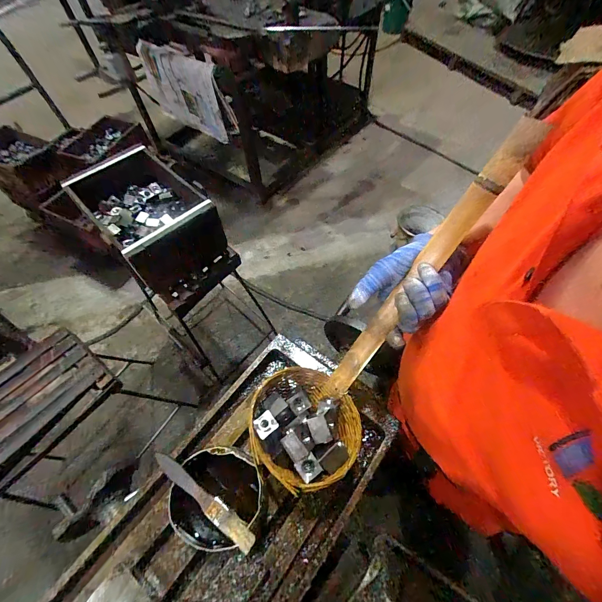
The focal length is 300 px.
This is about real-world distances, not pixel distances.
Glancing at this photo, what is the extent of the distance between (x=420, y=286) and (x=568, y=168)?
14.8cm

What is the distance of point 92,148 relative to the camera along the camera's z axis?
154.6cm

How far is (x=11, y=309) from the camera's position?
5.121 ft

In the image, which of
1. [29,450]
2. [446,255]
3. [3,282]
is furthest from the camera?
[3,282]

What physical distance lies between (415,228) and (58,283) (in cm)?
201.5

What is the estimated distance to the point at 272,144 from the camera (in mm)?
2199

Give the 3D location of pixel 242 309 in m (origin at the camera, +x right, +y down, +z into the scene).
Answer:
(-0.308, 0.043, 1.558)

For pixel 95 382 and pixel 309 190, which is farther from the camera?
pixel 309 190

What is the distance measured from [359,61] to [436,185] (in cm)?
98.1

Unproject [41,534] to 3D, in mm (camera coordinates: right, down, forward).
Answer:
(-1102, 990, 1256)

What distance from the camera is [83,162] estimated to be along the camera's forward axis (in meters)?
1.548

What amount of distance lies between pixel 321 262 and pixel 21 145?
1.636 metres

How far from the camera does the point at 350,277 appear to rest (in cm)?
162.8

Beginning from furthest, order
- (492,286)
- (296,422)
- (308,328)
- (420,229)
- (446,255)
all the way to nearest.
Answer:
(420,229), (308,328), (296,422), (446,255), (492,286)

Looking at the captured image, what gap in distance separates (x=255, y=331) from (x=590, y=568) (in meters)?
1.394

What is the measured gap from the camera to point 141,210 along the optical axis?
79.7cm

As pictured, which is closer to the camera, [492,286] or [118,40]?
[492,286]

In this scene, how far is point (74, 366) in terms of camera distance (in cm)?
79.4

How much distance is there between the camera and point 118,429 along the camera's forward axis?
1.268 metres

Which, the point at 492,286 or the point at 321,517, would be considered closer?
the point at 492,286

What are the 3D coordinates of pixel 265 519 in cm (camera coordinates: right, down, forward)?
(-4.5, 28.0, 37.9)

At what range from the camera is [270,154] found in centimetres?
214.8

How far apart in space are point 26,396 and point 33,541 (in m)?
0.990
